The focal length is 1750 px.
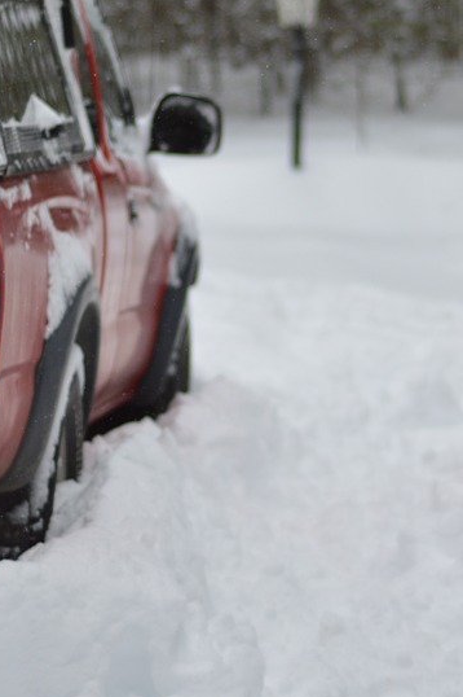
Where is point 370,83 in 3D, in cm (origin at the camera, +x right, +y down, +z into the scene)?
(334, -637, 4170)

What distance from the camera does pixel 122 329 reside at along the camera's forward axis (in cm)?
656

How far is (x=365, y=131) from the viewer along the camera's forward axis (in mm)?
33162

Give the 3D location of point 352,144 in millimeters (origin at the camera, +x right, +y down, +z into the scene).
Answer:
(2209, -3725, 31762)

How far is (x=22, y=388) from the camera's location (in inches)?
183

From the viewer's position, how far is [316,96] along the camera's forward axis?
3945cm

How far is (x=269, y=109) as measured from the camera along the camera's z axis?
120ft

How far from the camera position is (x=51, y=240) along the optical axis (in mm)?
4932

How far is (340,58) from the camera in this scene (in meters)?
39.0

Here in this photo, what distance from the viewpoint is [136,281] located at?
683 centimetres

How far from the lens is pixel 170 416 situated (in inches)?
308

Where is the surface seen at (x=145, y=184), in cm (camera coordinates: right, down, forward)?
(-35, -67, 719)
